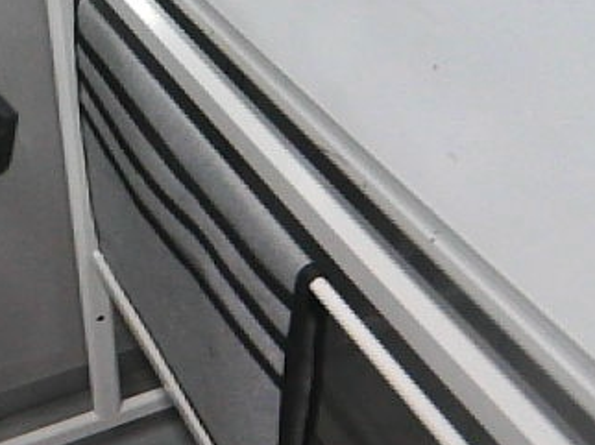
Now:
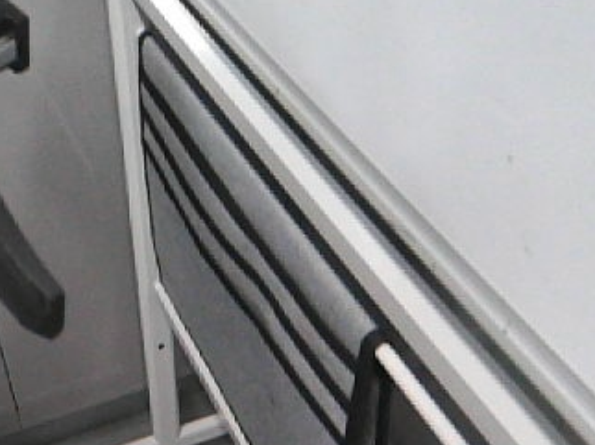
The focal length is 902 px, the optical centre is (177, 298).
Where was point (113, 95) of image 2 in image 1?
[49, 60]
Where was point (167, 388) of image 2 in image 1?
[106, 361]
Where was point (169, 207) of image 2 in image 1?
[106, 169]
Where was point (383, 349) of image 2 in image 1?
[317, 283]
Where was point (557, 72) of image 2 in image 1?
out of view
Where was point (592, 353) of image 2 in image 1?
[511, 248]
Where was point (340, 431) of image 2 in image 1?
[278, 370]
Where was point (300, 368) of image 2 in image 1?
[237, 313]
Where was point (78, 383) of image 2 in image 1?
[18, 358]
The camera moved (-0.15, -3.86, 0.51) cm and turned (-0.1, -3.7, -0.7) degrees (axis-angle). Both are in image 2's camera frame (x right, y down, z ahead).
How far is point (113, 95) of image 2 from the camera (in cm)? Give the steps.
Same point in image 1: (49, 60)
Lens distortion: small
With the camera's turn undone = (49, 60) rotated by (0.1, 3.7, 0.7) degrees = (111, 59)
Shift in y = 59 - 95 = -36 px
Pixels from centre = 59 - 298 = -239 px
Depth = (focal length · move down - pixels from centre · move ahead) / shift = (902 · (-3.86) - (-239) · 0.51) / (-36) = (-3481.72 - (-121.89)) / (-36) = -3359.83 / (-36) = 93.3 cm
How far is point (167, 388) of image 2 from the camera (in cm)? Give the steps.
Same point in image 1: (106, 361)
Lens distortion: small
With the camera's turn undone = (106, 361) rotated by (0.1, 3.7, 0.7) degrees = (164, 359)
Shift in y = 359 - 388 = -29 px
Pixels from centre = 359 - 298 = 61 px
Depth = (focal length · move down - pixels from centre · move ahead) / shift = (902 · (-3.86) - 61 · 0.51) / (-29) = (-3481.72 - 31.11) / (-29) = -3512.83 / (-29) = 121.1 cm
